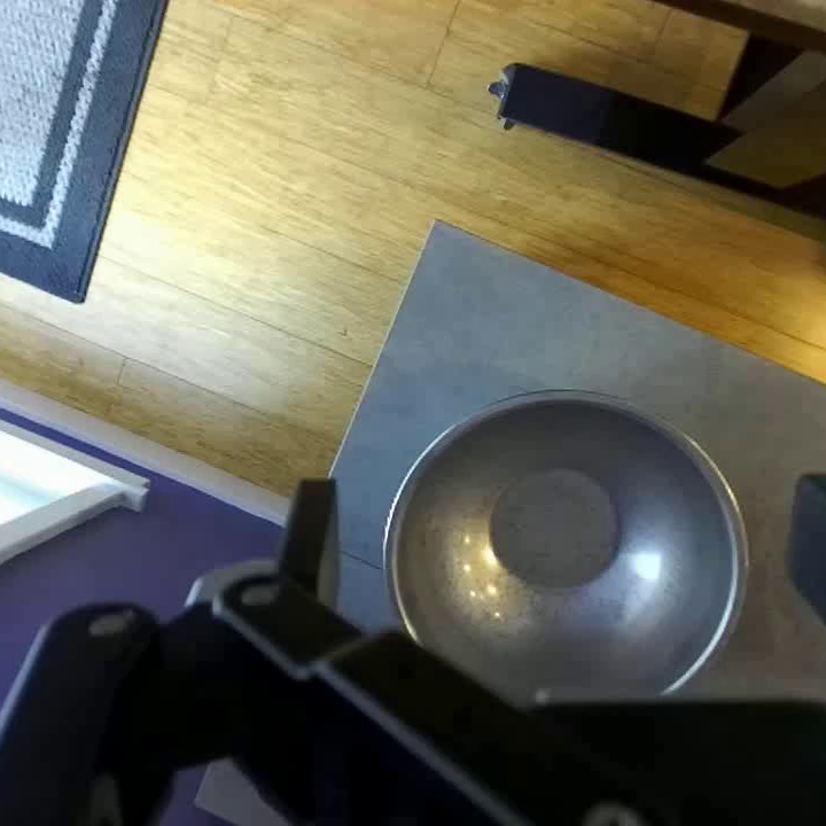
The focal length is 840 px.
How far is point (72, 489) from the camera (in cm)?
121.0
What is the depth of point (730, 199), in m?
1.268
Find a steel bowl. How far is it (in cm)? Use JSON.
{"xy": [568, 560], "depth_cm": 53.8}
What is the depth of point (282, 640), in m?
0.105
